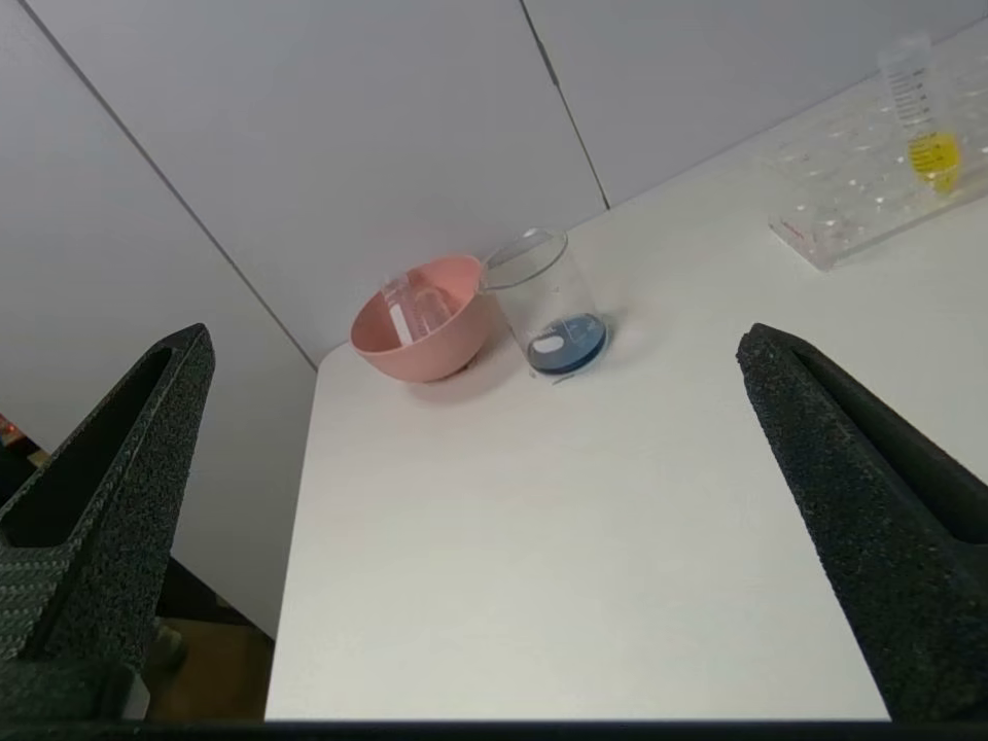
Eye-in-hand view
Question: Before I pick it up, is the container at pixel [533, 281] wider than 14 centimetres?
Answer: Nope

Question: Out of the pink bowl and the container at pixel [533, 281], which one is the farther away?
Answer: pink bowl

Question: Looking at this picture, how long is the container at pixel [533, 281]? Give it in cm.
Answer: 12.5

